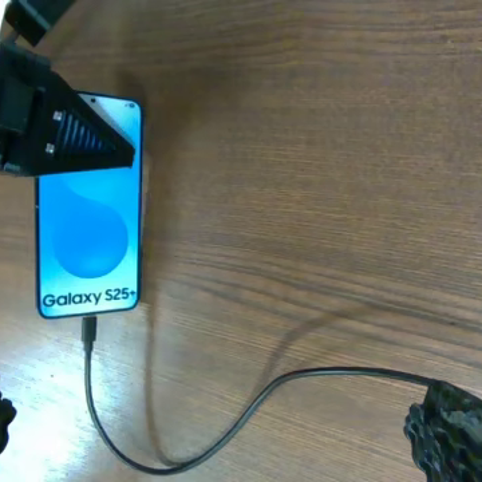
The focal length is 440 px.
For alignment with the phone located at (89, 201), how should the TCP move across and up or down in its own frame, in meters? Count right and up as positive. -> [-0.090, -0.032]
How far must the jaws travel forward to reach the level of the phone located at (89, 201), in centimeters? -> 21.9
